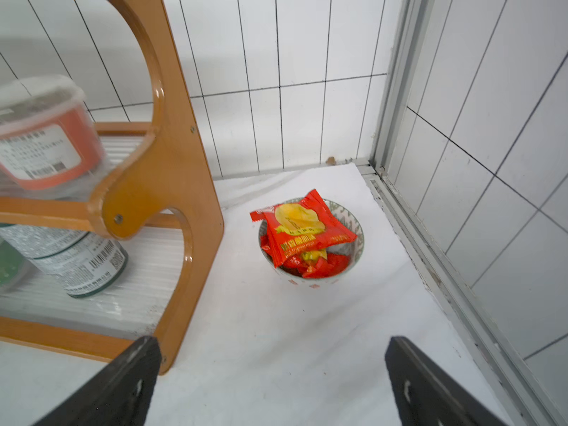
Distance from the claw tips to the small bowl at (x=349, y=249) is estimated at 20.5 centimeters.
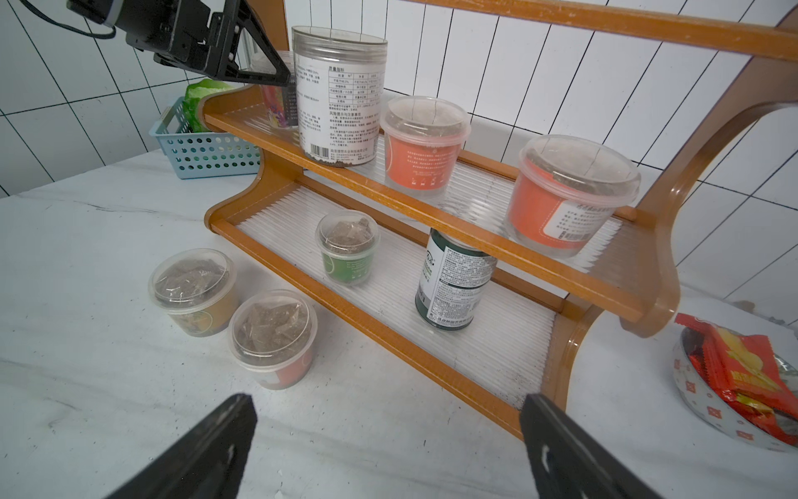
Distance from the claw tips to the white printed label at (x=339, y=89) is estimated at 23.5 centimeters.
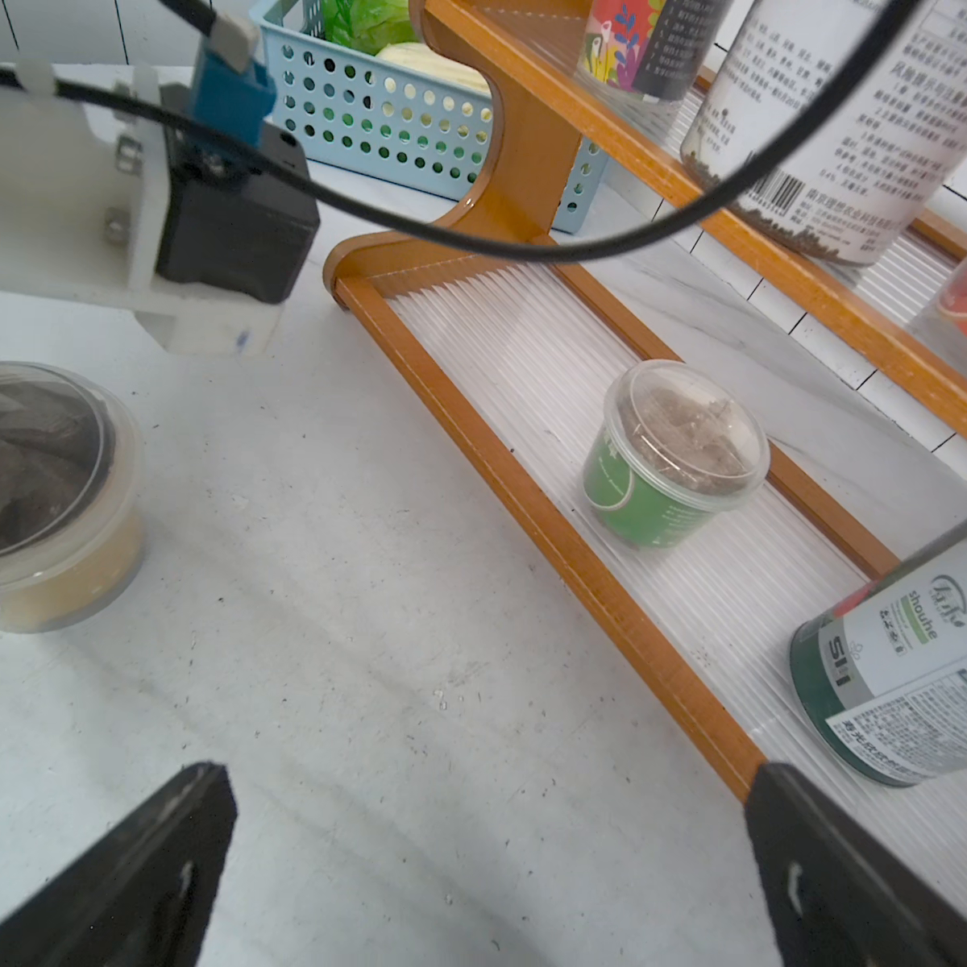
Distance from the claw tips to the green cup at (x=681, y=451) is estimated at 17.7 centimeters.
